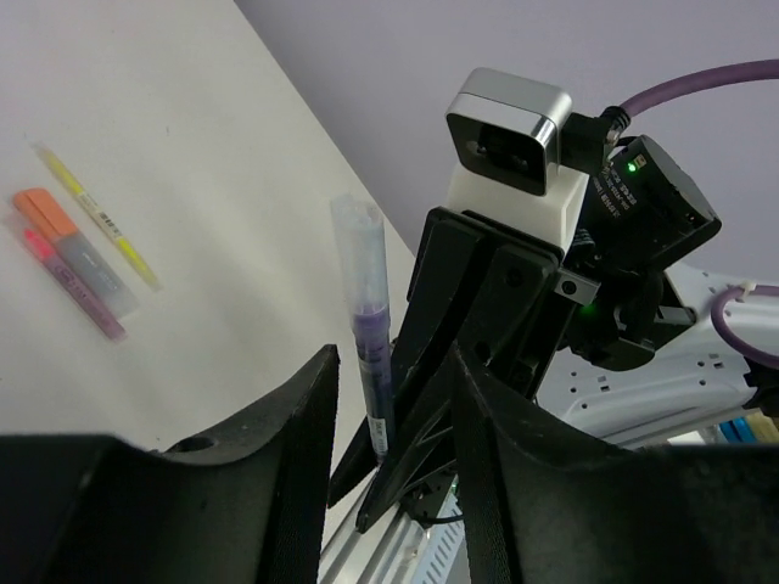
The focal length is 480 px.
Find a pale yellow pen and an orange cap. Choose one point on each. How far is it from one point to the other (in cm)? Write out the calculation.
Pale yellow pen: pixel (50, 158), depth ~ 39.0 cm
Orange cap: pixel (37, 203), depth ~ 35.3 cm
Offset in the image plane ~ 4.8 cm
Depth offset = 39.0 - 35.3 = 3.7 cm
Total distance = sqrt(offset in the image plane**2 + depth offset**2) = sqrt(4.8**2 + 3.7**2) = 6.1 cm
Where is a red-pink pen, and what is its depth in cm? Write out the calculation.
Position in the image: (39, 246)
Opposite edges: (24, 230), (120, 337)
Size in the image = sqrt((120 - 24)**2 + (337 - 230)**2) = 144 px
Physical size ~ 10.3 cm
Distance = focal length * physical size / size in the image = 480 * 10.3 / 144 = 34.3 cm
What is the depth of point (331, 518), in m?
0.43
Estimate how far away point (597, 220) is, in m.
0.24
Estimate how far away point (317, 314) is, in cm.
53.8
